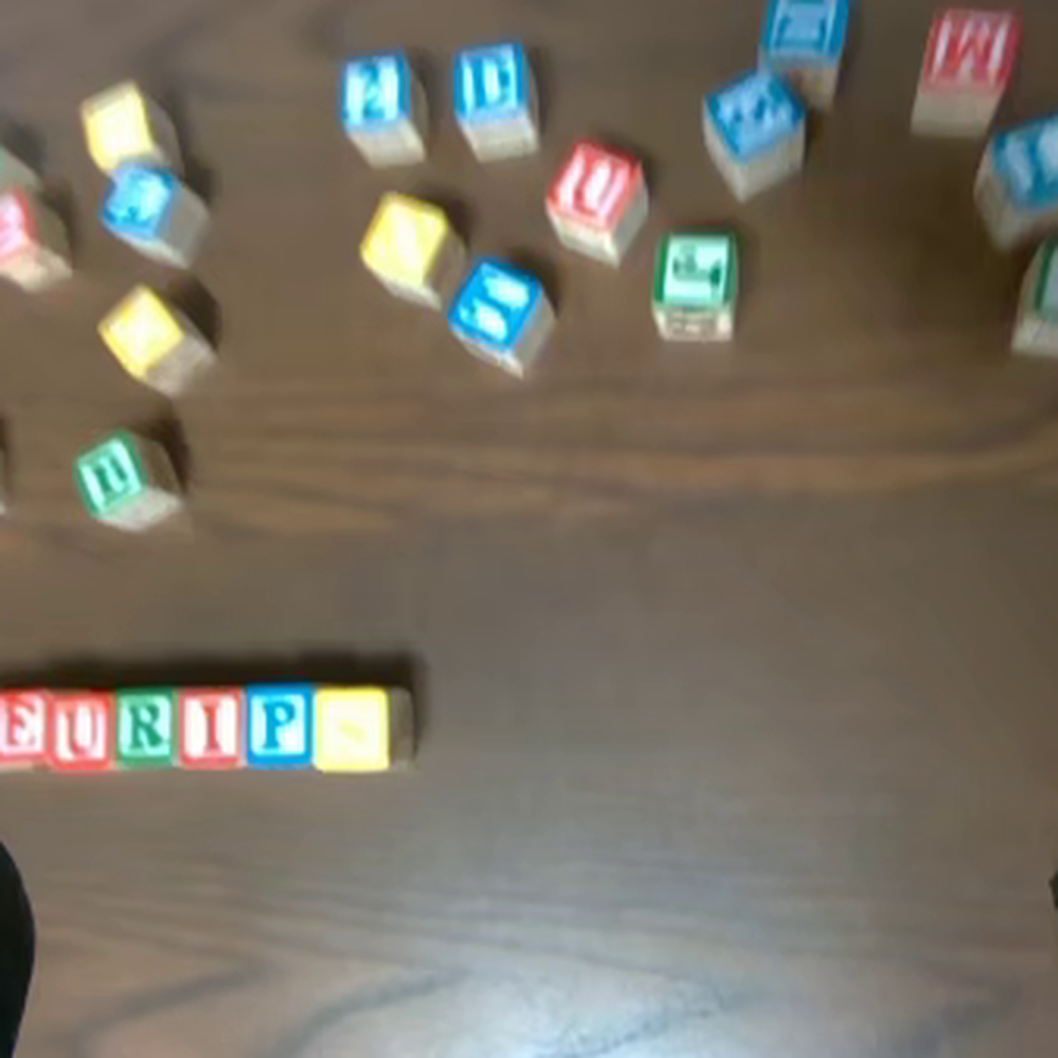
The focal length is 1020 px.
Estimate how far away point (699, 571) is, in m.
0.397
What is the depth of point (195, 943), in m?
0.425
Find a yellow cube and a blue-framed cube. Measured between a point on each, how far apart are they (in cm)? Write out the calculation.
Yellow cube: at (414, 255), depth ~ 41.9 cm
Blue-framed cube: at (499, 317), depth ~ 40.3 cm
Difference in the image plane ~ 4.6 cm
Depth difference = 41.9 - 40.3 = 1.6 cm
Distance = sqrt(difference in the image plane**2 + depth difference**2) = sqrt(4.6**2 + 1.6**2) = 4.9 cm
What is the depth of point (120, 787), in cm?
44.6
